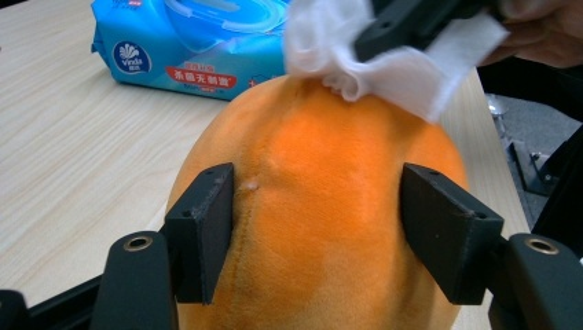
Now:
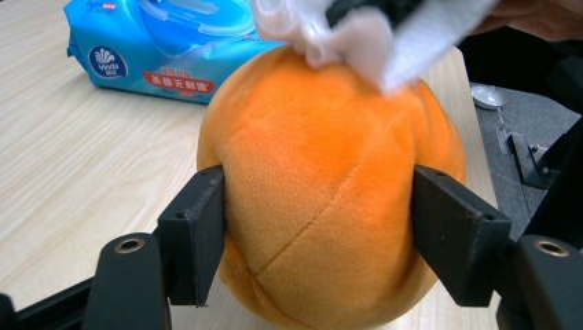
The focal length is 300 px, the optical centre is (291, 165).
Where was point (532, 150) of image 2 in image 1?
[534, 158]
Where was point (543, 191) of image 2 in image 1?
[545, 198]
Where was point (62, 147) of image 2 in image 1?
[87, 139]
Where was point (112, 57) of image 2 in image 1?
[136, 52]
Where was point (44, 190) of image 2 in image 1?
[72, 179]
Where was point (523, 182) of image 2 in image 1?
[525, 189]
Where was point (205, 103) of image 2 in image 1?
[226, 100]
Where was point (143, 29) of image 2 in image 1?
[169, 25]
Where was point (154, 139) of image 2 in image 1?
[177, 132]
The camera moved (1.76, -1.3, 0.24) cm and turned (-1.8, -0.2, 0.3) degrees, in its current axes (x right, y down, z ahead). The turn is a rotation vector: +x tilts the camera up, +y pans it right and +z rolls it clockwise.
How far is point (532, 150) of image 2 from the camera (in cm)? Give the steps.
In image 1: (534, 158)
Lens distortion: small
With the camera's turn undone = (534, 158) rotated by (1.8, 0.2, -0.3) degrees = (536, 147)
Parallax in x = 536 - 532 = 4 px, too small to triangulate
Estimated depth ≈ 123.7 cm
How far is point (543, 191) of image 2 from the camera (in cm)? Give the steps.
In image 1: (545, 198)
Lens distortion: small
With the camera's turn undone = (545, 198) rotated by (1.8, 0.2, -0.3) degrees = (546, 187)
Parallax in y = 187 - 191 = -4 px, too small to triangulate
Estimated depth ≈ 110.3 cm
